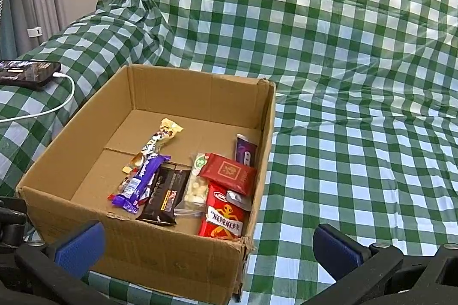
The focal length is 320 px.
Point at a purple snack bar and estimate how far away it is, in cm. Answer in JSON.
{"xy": [127, 199], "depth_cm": 42.7}
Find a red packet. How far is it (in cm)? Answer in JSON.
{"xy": [220, 170], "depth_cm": 44.8}
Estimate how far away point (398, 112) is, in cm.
68.1
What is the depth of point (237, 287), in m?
0.338
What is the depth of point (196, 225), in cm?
41.6
